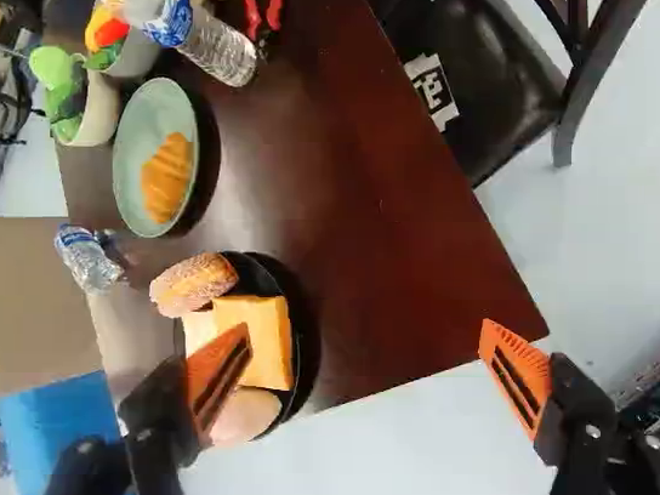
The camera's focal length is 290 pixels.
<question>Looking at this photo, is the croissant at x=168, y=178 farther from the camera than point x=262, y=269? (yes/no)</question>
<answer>yes</answer>
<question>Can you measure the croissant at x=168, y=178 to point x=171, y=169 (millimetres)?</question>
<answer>15 millimeters</answer>
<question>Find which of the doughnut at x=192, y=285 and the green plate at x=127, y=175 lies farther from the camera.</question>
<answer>the green plate</answer>
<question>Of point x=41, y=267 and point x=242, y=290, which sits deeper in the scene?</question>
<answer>point x=41, y=267</answer>
